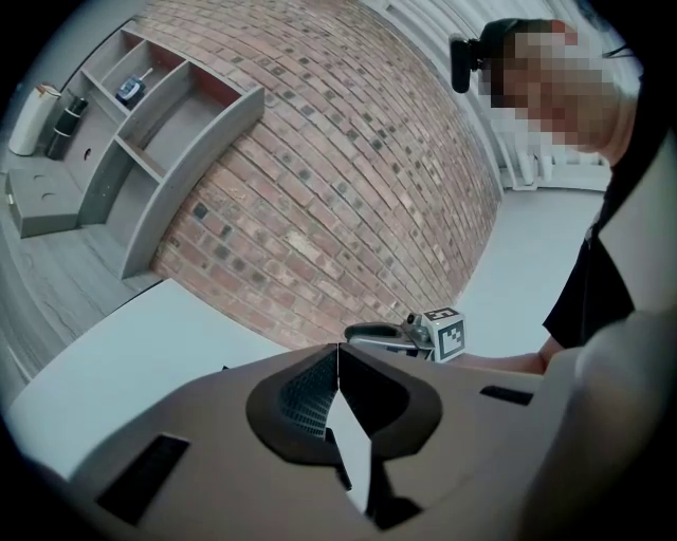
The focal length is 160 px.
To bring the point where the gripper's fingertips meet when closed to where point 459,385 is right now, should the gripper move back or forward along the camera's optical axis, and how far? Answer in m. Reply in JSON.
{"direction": "back", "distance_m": 0.061}

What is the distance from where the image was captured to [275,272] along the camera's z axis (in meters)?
0.49

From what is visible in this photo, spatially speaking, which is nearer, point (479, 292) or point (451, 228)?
point (451, 228)

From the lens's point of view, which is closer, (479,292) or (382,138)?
(382,138)

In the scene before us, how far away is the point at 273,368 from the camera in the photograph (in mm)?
72

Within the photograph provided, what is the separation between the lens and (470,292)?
91.4 cm

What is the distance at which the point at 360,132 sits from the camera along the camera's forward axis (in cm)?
47.5

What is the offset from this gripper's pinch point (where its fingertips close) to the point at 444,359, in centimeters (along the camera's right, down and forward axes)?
(16.0, 9.0, 9.1)

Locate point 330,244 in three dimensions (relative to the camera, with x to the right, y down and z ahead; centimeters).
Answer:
(-2.1, -7.8, 53.6)

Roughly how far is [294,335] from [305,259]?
29.4cm

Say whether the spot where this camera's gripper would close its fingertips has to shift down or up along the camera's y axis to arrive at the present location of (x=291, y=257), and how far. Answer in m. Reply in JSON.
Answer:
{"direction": "up", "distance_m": 0.086}

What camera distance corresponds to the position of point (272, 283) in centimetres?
49.6

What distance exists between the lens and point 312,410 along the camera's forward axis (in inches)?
2.92

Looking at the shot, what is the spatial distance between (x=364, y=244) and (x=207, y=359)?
0.58m

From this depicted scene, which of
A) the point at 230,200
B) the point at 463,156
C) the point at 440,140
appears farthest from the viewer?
the point at 463,156

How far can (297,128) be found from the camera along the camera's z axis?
0.41 m

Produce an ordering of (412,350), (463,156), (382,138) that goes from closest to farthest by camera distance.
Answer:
1. (412,350)
2. (382,138)
3. (463,156)

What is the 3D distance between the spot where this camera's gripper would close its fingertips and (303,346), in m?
0.56

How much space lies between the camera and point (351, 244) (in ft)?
1.85

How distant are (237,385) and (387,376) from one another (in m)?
0.07

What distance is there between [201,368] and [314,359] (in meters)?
0.35

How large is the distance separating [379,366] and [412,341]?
19.0 cm

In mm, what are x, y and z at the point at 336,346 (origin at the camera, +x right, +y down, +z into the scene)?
(0, 54, 103)

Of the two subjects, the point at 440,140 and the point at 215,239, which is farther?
the point at 440,140

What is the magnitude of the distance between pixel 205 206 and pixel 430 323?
60.5 centimetres

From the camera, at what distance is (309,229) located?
500 mm

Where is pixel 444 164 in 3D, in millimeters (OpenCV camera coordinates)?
(556, -533, 647)
